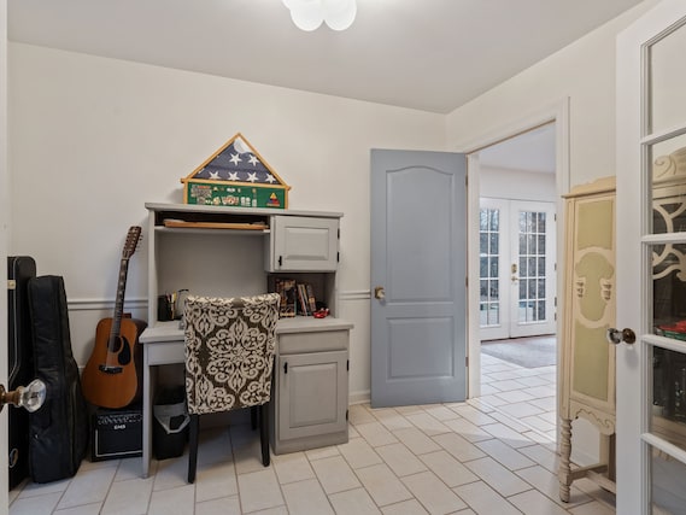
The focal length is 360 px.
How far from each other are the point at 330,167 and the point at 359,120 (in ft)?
1.60

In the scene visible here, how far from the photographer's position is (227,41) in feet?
7.06

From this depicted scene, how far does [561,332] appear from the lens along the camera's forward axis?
2.00 metres

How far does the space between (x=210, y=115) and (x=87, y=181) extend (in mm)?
941

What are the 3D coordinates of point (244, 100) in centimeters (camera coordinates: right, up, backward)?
(-75, 118, -264)

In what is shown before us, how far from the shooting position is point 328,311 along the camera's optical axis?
2595 millimetres

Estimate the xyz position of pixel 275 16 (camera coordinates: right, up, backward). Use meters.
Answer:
(-0.37, 1.32, -1.93)

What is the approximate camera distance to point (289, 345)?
7.10ft

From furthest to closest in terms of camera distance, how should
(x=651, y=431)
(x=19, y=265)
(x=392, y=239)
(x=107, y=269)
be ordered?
(x=392, y=239), (x=107, y=269), (x=19, y=265), (x=651, y=431)

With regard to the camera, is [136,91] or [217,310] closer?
[217,310]

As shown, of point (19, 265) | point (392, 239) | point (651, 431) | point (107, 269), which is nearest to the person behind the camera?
point (651, 431)

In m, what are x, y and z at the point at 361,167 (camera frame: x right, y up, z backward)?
(0.15, 0.76, -3.00)

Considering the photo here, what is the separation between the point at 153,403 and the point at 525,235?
208 inches

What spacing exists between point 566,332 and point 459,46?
70.3 inches

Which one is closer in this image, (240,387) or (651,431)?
(651,431)

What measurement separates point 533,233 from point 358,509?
197 inches

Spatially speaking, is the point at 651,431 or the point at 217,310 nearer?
the point at 651,431

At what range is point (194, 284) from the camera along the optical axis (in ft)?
8.21

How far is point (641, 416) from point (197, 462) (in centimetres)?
210

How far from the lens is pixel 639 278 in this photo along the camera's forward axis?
1258 millimetres

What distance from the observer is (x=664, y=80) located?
1.21 m

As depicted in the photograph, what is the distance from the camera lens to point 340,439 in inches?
90.8

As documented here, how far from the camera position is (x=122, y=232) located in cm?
235
